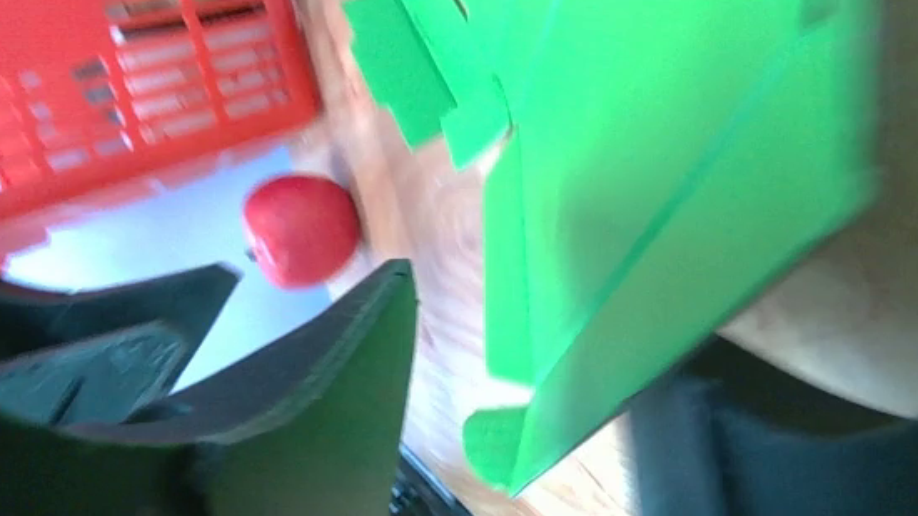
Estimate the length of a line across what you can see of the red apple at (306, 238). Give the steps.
Actual size ≈ 7.4 cm
Endpoints: (288, 175), (319, 284)
Size in the image = √((319 - 288)² + (284 - 175)²) = 113 px
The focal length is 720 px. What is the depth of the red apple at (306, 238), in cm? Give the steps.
Distance from the camera = focal length · actual size / size in the image = 720 · 7.4 / 113 = 47.2 cm
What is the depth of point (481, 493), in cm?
39.0
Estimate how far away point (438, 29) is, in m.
0.24
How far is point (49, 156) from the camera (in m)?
0.40
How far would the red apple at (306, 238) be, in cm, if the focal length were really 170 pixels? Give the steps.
Distance from the camera = focal length · actual size / size in the image = 170 · 7.4 / 113 = 11.1 cm
